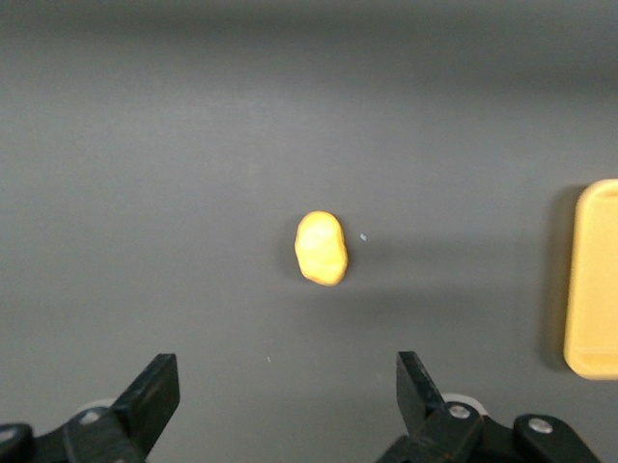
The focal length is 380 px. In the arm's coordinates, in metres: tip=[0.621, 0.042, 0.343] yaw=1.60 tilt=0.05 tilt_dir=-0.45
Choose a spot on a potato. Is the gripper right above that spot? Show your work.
Potato: at (320, 248)
Going straight down, the gripper lands at: (309, 253)
Gap right in the image ≈ 0.012 m
Gap up in the image ≈ 0.007 m
Image right, in the arm's axes = (cos(yaw), sin(yaw)) = (cos(1.60), sin(1.60)) = (-0.029, 1.000)
Image up, in the arm's axes = (-sin(yaw), cos(yaw)) = (-1.000, -0.029)
Move = gap right * image right + gap up * image up = 0.012 * (-0.029, 1.000) + 0.007 * (-1.000, -0.029) = (-0.007, 0.012) m
Target = tip + move = (0.621, 0.042) + (-0.007, 0.012) = (0.614, 0.054) m
Distance to move = sqrt((-0.007)^2 + 0.012^2) = 0.014 m
Lined up (within 0.02 m)? 0.014 < 0.02, so yes
